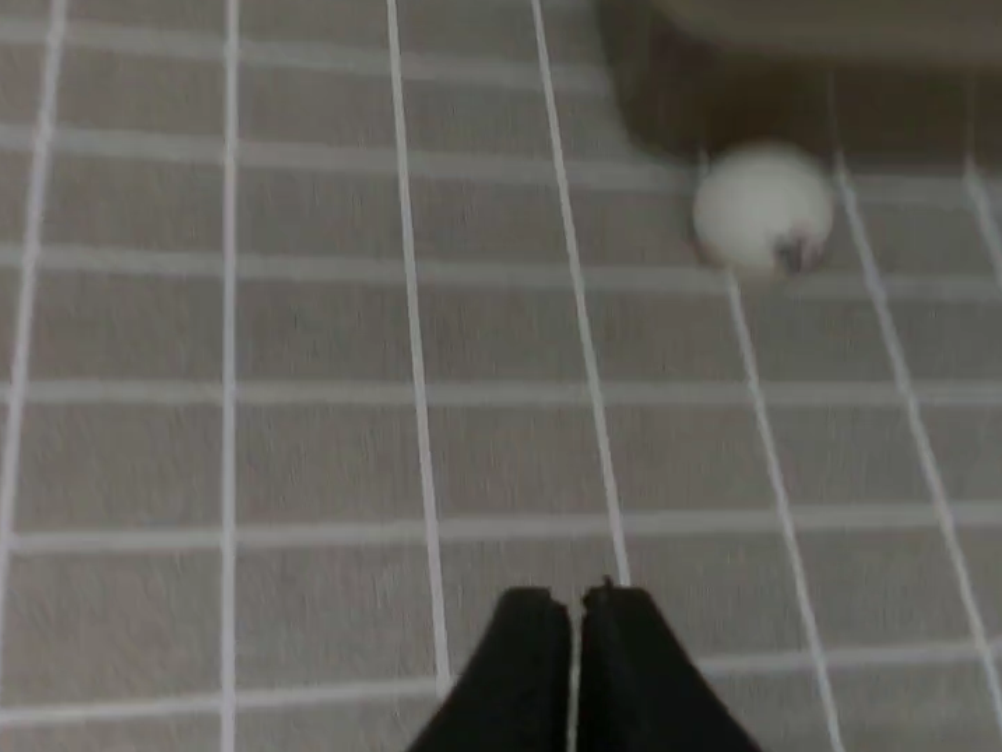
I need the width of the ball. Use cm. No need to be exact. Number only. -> 4
